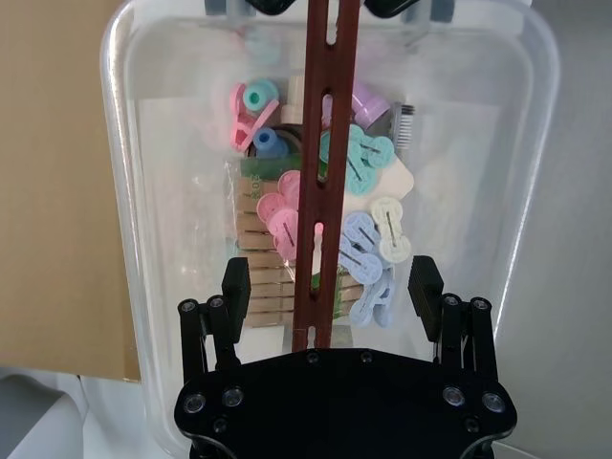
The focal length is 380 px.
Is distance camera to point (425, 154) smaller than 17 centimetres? No.
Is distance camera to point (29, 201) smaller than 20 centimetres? No.
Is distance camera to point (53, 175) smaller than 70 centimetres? Yes.
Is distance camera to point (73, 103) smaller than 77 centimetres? Yes.
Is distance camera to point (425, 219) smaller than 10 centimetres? No.
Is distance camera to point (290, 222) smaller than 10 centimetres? No.
